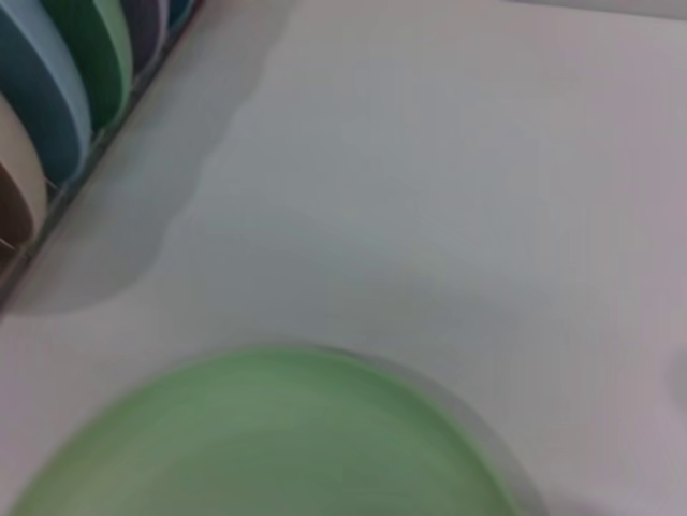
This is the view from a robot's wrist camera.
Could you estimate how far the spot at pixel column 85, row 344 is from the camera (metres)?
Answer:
0.296 metres
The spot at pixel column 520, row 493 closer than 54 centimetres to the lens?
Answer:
yep
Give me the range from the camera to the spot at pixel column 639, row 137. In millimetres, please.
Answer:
287 millimetres
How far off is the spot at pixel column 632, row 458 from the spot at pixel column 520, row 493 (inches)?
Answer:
1.6 inches
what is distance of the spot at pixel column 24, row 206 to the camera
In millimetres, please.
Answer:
268 millimetres
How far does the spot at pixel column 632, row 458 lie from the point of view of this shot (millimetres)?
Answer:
223 millimetres
